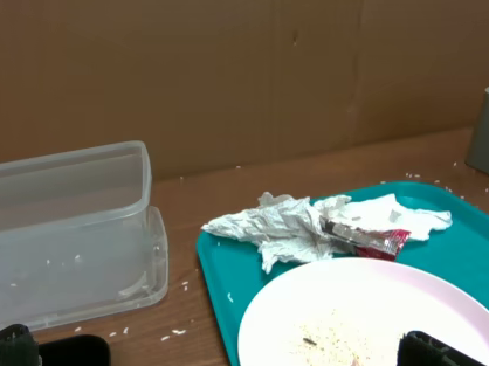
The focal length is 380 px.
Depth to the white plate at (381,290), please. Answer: 0.321 m
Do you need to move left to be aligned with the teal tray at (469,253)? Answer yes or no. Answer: no
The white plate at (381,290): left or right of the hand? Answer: right
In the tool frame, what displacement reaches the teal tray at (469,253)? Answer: 0.246 m to the right; 0.126 m down; 0.243 m forward
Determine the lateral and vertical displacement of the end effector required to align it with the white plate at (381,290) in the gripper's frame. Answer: 0.139 m to the right; 0.129 m down
